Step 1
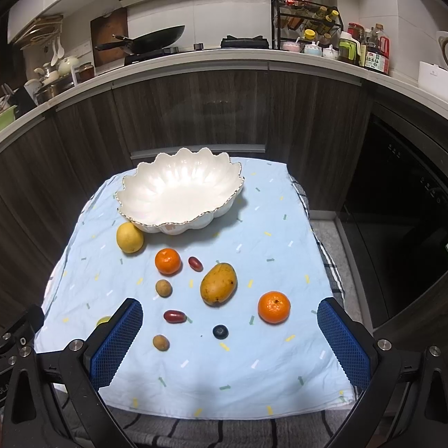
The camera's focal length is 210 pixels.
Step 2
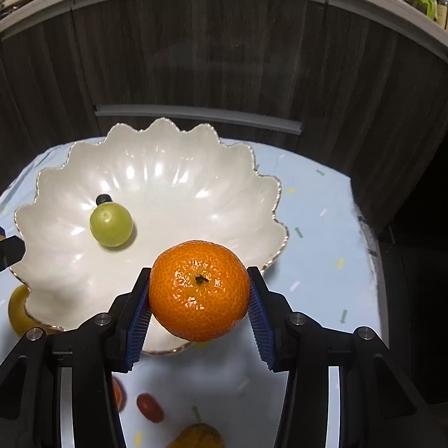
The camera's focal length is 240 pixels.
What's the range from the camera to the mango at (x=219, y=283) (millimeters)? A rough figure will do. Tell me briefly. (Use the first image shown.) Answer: Depth: 306 mm.
